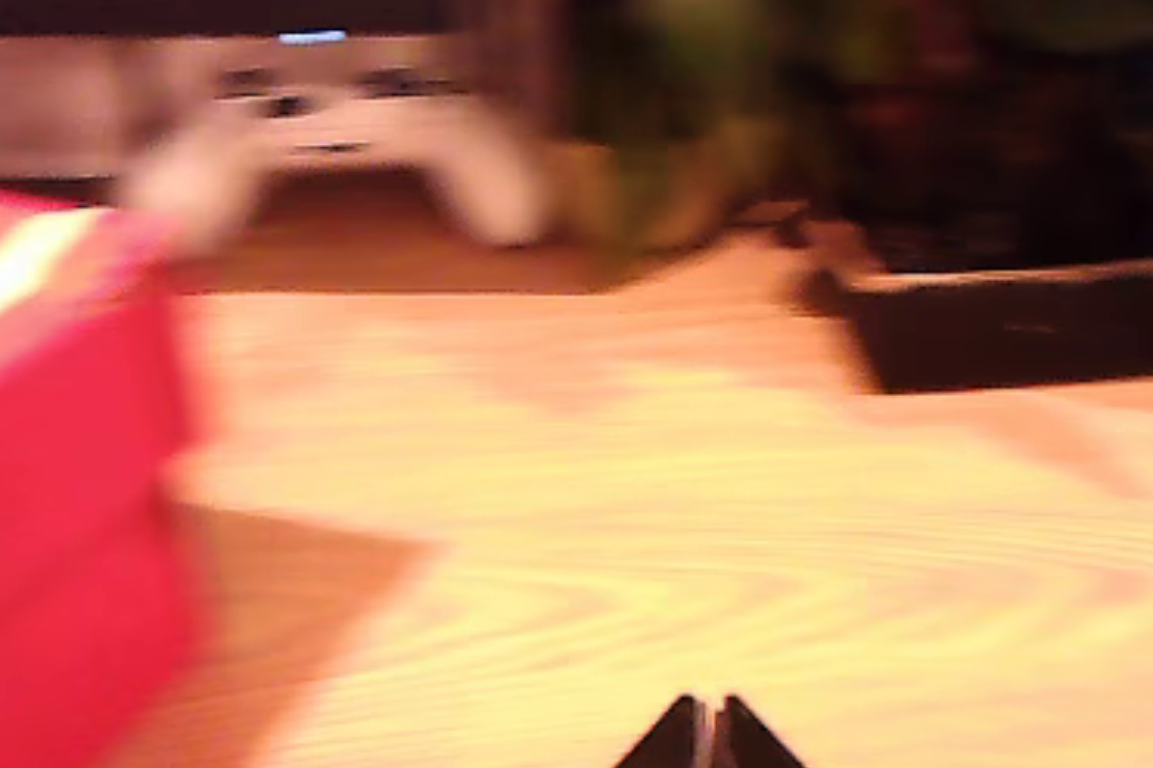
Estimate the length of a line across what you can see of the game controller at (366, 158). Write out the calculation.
True size ~ 15.4 cm
Endpoints: (134, 165), (531, 154)
Size in the image = sqrt((531 - 134)**2 + (165 - 154)**2) = 397 px
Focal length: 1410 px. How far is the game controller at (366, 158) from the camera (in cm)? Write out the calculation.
Distance = focal length * true size / size in the image = 1410 * 15.4 / 397 = 54.7 cm
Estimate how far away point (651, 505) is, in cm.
40.3
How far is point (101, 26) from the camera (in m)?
0.430
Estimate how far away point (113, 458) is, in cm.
29.1
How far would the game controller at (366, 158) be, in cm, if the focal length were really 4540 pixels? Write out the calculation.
Distance = focal length * true size / size in the image = 4540 * 15.4 / 397 = 176.1 cm
